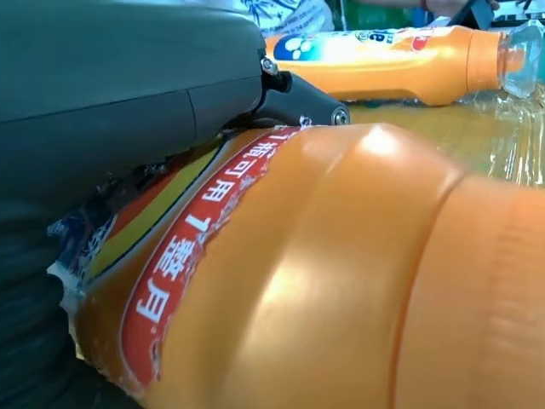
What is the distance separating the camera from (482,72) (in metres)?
0.332

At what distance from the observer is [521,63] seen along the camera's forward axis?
321 millimetres

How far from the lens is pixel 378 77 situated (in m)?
0.377

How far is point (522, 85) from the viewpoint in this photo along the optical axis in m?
0.329

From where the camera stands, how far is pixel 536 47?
31.9cm

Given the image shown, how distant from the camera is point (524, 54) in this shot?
31.9 centimetres
